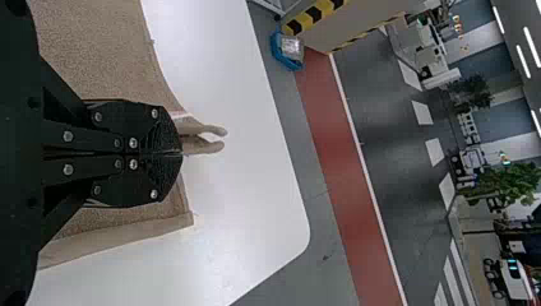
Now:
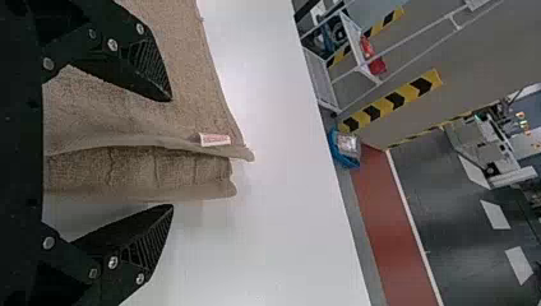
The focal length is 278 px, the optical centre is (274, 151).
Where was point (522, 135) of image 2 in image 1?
[456, 39]
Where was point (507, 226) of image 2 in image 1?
[430, 121]
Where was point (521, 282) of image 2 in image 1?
[433, 164]
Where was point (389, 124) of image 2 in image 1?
[331, 26]
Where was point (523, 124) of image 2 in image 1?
[457, 27]
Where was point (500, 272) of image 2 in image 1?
[419, 158]
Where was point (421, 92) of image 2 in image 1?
out of view
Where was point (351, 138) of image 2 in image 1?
[294, 41]
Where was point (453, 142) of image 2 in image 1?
[394, 47]
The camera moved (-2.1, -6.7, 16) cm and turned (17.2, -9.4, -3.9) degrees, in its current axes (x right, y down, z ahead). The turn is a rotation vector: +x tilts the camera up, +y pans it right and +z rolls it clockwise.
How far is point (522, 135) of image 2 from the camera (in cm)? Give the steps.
Match in image 1: (456, 39)
Lens distortion: small
With the camera's turn undone = (456, 39) rotated by (-17.2, 9.4, 3.9) degrees = (518, 134)
Shift in x = 518 - 522 = -4 px, too small to triangulate
Estimated depth ~ 947.6 cm
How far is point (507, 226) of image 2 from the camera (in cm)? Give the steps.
Match in image 1: (430, 121)
Lens distortion: small
With the camera's turn undone = (430, 121) rotated by (-17.2, 9.4, 3.9) degrees = (500, 221)
Shift in x = 500 - 507 = -7 px, too small to triangulate
Estimated depth ~ 597.8 cm
